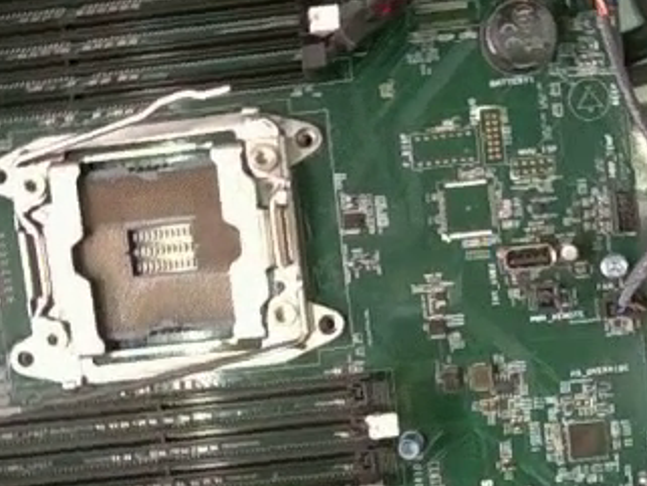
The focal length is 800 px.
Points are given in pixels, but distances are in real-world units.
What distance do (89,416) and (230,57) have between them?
0.382 ft

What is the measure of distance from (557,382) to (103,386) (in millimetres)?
138

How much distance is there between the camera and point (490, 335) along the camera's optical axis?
0.771 feet

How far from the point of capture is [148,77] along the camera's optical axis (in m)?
0.247

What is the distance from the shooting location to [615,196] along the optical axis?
0.230 metres

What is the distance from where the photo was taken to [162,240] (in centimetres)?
24.8

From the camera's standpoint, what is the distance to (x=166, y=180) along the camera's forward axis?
9.69 inches

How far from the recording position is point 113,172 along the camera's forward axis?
24.9cm

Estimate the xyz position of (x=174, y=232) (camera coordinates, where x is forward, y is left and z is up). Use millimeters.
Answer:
(248, 44, 2)

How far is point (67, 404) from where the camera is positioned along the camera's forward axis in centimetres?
25.2

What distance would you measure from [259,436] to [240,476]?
0.015m

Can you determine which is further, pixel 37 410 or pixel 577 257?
pixel 37 410

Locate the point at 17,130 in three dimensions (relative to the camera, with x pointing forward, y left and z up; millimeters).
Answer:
(256, 91, 33)

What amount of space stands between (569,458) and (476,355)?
0.043 metres

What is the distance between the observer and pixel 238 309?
24.0 centimetres

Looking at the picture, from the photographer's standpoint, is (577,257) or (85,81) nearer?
(577,257)

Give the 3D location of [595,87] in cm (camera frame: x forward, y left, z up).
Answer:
(23.2, -8.1, 4.6)

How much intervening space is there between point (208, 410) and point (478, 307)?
8.8cm

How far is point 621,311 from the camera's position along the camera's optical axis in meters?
0.227

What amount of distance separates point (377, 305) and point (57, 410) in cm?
10.4
